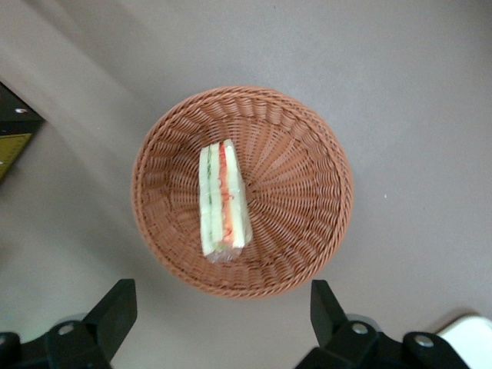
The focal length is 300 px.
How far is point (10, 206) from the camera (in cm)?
47.3
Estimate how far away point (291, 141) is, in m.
0.413
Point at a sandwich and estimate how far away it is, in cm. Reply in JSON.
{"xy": [224, 200], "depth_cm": 35.3}
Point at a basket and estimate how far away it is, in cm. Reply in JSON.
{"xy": [307, 177], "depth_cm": 42.4}
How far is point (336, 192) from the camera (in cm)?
39.3
